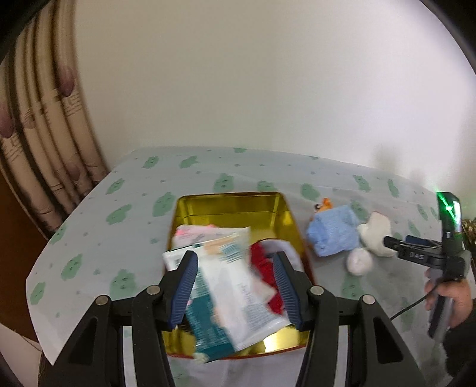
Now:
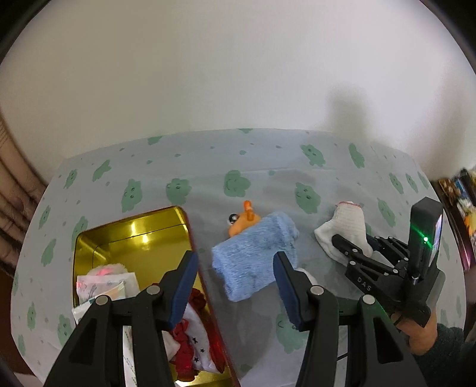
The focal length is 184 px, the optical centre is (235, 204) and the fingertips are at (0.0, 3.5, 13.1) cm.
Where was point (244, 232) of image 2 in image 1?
[331, 210]
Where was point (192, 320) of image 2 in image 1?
[295, 265]
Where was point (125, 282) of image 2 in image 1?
[239, 233]
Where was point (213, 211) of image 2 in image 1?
[295, 206]
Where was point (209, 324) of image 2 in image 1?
[306, 268]
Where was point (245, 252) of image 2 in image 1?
[336, 219]
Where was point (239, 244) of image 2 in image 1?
[332, 214]
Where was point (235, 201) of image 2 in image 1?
[310, 203]
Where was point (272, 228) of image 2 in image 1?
[346, 212]
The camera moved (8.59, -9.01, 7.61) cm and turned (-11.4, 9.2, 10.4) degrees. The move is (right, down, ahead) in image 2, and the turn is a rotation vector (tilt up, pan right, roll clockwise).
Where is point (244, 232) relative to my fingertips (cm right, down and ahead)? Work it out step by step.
In image 1: (331, 210)
Lens distortion: large, but it has little effect on this depth
Corrected for the turn = (331, 210) rotated by (11.4, -9.2, -10.4) degrees = (294, 160)
Disparity in y = 160 - 232 = -72 px
Pixels from centre = 160 - 204 = -44 px
Depth = (focal length × move down - pixels from centre × move ahead) / disparity = (184 × (-9.01) - (-44) × 7.61) / (-72) = (-1657.84 - (-334.84)) / (-72) = -1323 / (-72) = 18.4 cm
Right of the camera = (x - centre x) × depth / focal length = (244 - 235) × 18.4 / 184 = 0.9 cm
Down from the camera = (y - centre y) × depth / focal length = (232 - 204) × 18.4 / 184 = 2.8 cm
From the fingertips = (right, down, depth) - fingertips = (0.9, 2.8, 18.4) - (0.0, 3.5, 13.1) = (0.9, -0.7, 5.3) cm
Between the fingers? no
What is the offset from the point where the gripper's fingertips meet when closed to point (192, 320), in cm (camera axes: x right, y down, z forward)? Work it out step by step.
In image 1: (295, 265)
Lens distortion: too large to triangulate
Depth ≈ 14.7 cm
Right of the camera ≈ -4.1 cm
Down from the camera ≈ 11.2 cm
From the fingertips = (right, down, depth) - fingertips = (-4.1, 11.2, 14.7) - (0.0, 3.5, 13.1) = (-4.1, 7.7, 1.6) cm
Between the fingers? no
